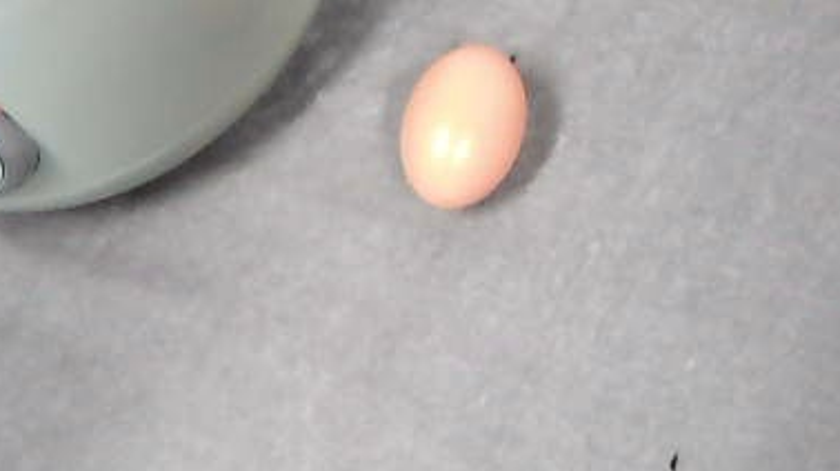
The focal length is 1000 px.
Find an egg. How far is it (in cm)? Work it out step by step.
Pixel: (465, 112)
Edges: (427, 201), (501, 52)
Apparent size = √((501 - 427)² + (201 - 52)²) = 166 px
Physical size ≈ 5.8 cm
Distance from the camera = focal length · physical size / apparent size = 1000 · 5.8 / 166 = 34.9 cm
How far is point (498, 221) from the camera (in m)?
0.37
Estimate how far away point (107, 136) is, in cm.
35.4
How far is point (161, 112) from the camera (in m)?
0.35
